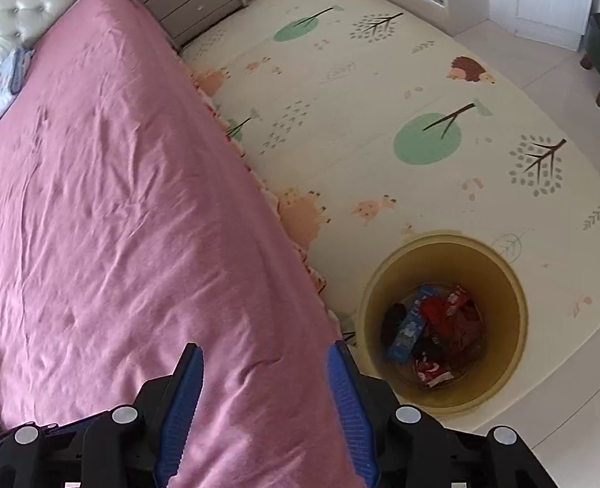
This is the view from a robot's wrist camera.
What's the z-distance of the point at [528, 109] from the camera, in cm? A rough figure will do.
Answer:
It's roughly 80 centimeters from the lens.
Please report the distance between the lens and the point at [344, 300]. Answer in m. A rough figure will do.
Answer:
I'd estimate 0.80 meters.
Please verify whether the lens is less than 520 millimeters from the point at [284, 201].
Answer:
Nope.
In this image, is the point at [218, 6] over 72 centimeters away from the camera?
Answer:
Yep.
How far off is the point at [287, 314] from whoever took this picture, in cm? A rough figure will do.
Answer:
It's roughly 36 centimeters from the lens.
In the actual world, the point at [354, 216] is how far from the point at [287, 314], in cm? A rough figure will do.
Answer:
Estimated: 54 centimeters.
